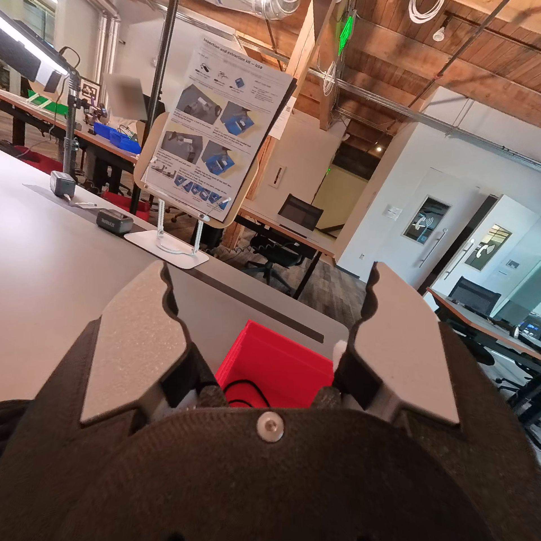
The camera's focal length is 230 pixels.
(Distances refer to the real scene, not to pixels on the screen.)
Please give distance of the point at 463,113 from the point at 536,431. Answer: My estimate is 436.2 centimetres.
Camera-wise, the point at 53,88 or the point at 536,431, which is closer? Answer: The point at 53,88, it seems.
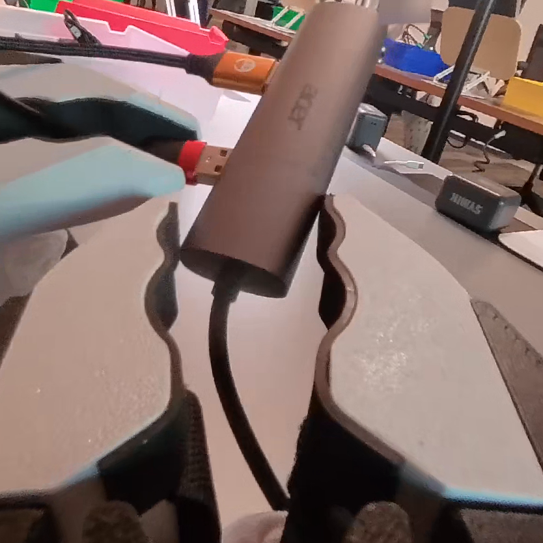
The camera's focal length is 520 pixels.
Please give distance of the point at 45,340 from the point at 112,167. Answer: My estimate is 6.5 centimetres.
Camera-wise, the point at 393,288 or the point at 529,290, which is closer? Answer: The point at 393,288, it seems.
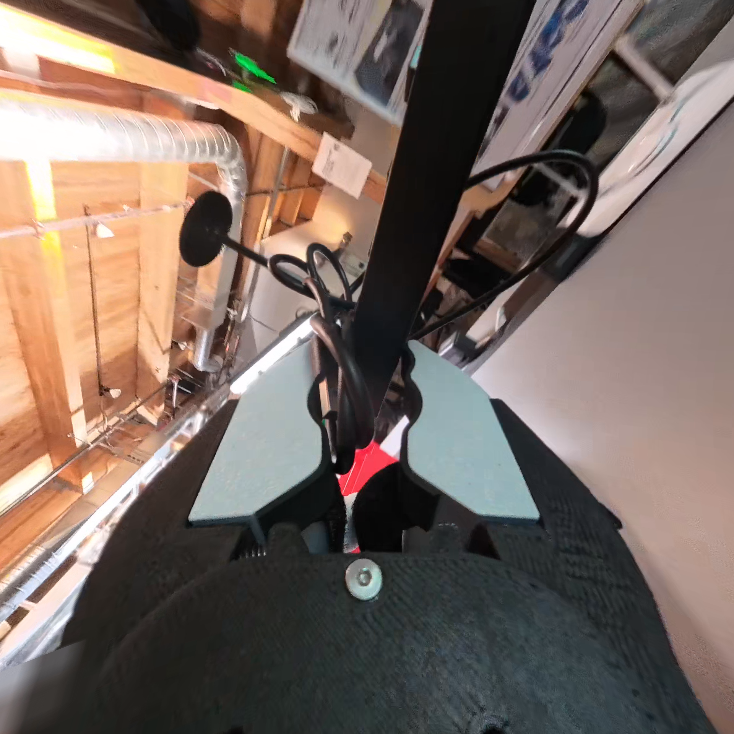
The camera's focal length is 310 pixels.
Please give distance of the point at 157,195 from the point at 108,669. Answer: My estimate is 393.6 centimetres.
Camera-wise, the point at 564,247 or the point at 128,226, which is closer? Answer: The point at 564,247, it seems.
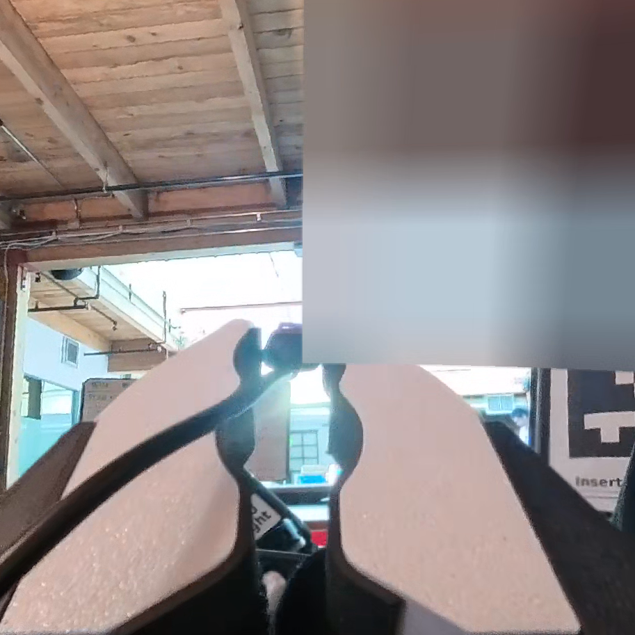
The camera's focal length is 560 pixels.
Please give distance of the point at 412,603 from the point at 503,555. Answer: My estimate is 1.4 centimetres.
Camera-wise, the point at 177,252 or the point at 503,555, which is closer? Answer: The point at 503,555, it seems.
